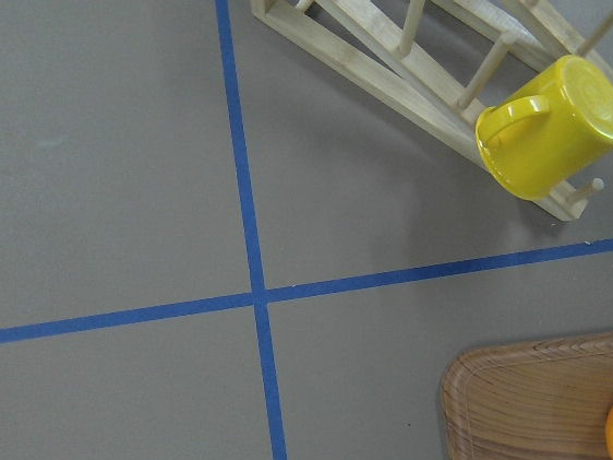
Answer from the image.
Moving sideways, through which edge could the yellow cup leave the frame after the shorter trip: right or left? Right
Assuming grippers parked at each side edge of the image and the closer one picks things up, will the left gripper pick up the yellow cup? No
